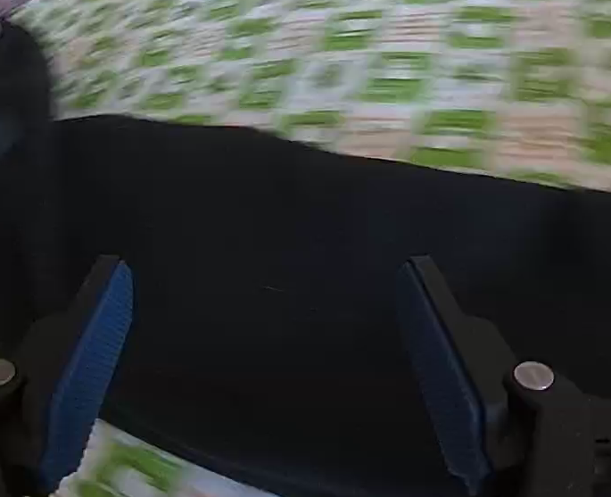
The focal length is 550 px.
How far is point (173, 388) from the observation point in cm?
22.0

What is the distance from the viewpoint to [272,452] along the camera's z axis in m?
0.192

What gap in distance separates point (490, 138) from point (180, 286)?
0.528 feet

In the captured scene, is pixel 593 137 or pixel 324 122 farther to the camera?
pixel 324 122

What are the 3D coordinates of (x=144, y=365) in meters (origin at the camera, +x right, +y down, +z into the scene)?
(-0.069, 0.053, 0.231)

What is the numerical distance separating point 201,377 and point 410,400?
86 millimetres

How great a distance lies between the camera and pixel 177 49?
0.402 metres

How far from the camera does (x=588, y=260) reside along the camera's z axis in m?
0.180

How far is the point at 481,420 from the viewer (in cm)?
7.7

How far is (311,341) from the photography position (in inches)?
8.47

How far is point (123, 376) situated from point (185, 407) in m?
0.037

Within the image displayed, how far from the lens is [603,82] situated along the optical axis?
240mm

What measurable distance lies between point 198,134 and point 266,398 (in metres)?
0.158

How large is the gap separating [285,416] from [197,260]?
0.091 m

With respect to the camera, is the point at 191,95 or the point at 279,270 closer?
the point at 279,270

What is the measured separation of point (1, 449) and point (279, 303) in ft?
0.549

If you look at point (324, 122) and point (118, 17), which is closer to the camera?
point (324, 122)

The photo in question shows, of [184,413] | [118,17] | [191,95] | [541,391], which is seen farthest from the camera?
[118,17]

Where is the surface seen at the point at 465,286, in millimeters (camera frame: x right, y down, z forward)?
(60, 16, 201)

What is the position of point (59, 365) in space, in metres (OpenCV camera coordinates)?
(-0.040, 0.021, 0.083)

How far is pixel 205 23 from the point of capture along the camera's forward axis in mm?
407

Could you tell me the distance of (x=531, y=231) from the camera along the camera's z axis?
7.87 inches

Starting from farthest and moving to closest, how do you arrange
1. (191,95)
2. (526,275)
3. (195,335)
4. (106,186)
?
(191,95)
(106,186)
(195,335)
(526,275)
